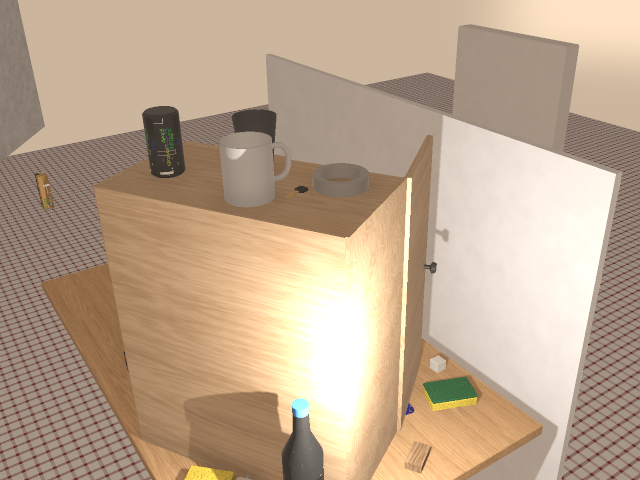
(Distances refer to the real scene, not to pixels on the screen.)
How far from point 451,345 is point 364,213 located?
34.86 inches

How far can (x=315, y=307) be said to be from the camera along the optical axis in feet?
3.67

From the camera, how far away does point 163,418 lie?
1.45 meters

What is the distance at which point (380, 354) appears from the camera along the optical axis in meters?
1.30

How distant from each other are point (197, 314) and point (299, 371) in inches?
8.73

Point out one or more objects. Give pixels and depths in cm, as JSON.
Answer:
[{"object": "sponge", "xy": [449, 393], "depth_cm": 159.6}]

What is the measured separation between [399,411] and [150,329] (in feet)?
1.89

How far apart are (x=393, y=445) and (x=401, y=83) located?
6027mm

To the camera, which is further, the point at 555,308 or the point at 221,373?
the point at 555,308

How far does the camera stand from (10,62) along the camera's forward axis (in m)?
5.41

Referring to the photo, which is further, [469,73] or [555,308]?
[469,73]

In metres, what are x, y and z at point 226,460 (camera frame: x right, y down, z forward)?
(-0.196, 0.462, 1.410)

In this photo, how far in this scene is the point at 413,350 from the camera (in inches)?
61.92

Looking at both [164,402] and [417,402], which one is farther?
[417,402]

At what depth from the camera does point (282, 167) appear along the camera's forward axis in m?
1.30

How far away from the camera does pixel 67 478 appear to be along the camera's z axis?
237.7cm

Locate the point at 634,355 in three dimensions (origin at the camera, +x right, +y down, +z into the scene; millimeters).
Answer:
(1368, 502, 2926)

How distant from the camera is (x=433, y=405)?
1.57 meters
